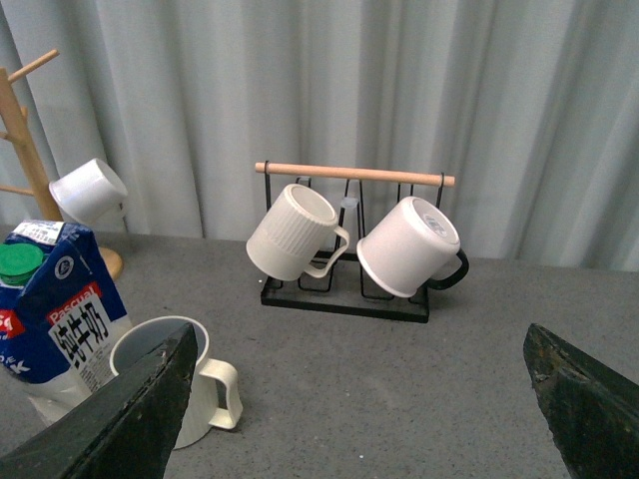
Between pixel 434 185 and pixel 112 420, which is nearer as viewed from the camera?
pixel 112 420

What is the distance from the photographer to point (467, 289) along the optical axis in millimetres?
590

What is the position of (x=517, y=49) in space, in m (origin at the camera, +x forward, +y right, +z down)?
(0.525, 0.263, -0.260)

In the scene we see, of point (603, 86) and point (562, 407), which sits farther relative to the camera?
point (603, 86)

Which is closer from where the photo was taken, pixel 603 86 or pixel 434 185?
pixel 434 185

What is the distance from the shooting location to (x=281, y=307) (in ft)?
1.792

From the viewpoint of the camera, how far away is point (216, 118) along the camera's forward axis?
1.990ft

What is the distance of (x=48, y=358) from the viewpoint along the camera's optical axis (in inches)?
11.26

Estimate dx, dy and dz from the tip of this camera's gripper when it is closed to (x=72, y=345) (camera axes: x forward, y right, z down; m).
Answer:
(0.206, -0.200, 0.056)

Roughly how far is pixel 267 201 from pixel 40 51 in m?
0.377

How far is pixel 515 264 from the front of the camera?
2.147ft

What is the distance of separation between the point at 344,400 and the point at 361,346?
0.273ft

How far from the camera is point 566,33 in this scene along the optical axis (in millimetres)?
492

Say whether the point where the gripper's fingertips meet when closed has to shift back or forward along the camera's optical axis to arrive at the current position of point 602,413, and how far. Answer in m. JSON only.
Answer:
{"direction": "back", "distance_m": 0.026}

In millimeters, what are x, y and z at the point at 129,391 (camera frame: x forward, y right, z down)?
(73, -35, 27)

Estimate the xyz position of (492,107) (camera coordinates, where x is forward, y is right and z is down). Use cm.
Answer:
(58.2, 25.4, -20.2)

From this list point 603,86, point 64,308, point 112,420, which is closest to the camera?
point 112,420

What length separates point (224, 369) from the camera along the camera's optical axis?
34.1 centimetres

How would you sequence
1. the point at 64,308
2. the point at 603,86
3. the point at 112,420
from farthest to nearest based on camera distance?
the point at 603,86 > the point at 64,308 > the point at 112,420

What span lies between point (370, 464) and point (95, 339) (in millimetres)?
264

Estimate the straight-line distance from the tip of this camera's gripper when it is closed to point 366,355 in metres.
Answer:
0.390

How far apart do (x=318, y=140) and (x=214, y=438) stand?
17.02 inches

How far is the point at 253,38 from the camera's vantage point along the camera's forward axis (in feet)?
1.722

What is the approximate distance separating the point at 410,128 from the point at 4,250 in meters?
0.517

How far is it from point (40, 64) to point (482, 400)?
0.627 metres

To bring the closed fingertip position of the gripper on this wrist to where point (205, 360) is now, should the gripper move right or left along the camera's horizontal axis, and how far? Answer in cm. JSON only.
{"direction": "left", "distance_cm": 10.7}

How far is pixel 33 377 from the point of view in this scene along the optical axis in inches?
11.26
